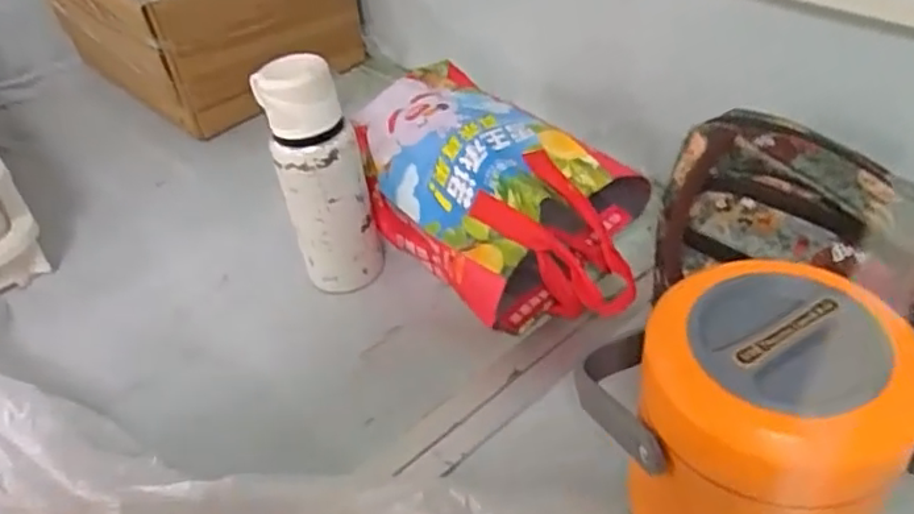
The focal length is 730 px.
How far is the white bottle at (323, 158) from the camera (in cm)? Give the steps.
Opposite edges: (287, 55), (355, 290)
Real size ≈ 22.6 cm
Size in the image = sqrt((355 - 287)^2 + (290 - 55)^2) = 245 px
Distance = focal length * real size / size in the image = 730 * 22.6 / 245 = 67.3 cm
